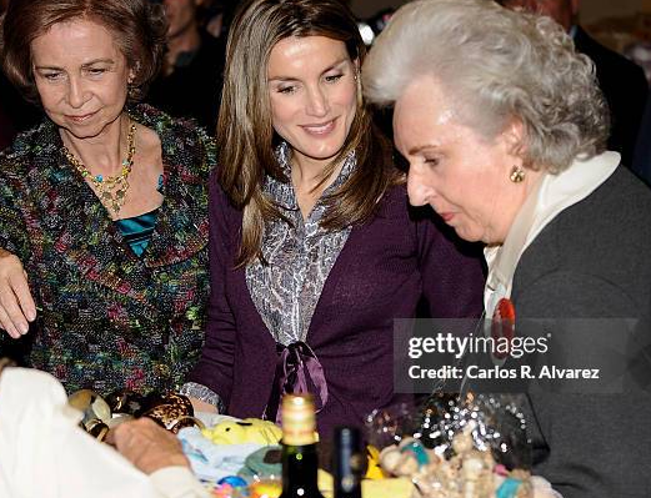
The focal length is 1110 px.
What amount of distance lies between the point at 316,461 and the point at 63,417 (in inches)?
14.2

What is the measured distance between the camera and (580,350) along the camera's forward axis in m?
1.67

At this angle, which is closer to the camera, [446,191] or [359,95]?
[446,191]

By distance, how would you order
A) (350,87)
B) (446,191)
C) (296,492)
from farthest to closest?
(350,87), (446,191), (296,492)

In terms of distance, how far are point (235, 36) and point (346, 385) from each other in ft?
2.75

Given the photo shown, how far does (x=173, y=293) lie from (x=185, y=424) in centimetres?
82

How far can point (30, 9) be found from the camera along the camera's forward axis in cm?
274

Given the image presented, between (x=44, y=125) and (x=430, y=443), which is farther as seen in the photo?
(x=44, y=125)

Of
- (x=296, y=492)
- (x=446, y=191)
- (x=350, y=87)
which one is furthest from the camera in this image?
(x=350, y=87)

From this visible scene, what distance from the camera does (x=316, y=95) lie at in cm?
249

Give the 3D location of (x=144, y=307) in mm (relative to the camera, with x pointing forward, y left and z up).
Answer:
(2751, 449, -146)

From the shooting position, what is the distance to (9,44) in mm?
2818

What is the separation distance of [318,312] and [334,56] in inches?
22.8

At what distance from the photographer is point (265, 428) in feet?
6.45

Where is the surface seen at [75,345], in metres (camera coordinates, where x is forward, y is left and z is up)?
(2.76, 0.62, -0.24)

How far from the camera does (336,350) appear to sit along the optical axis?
2.55 metres

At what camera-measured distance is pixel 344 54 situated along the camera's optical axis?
2.53 metres

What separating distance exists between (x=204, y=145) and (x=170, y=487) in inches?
60.4

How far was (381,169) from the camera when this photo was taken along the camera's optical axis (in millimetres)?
2615

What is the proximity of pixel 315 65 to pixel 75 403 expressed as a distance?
3.11ft

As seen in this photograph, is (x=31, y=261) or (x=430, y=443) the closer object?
(x=430, y=443)

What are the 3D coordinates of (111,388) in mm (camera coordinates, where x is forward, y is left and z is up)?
(2739, 528, -346)

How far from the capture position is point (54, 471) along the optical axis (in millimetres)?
1455
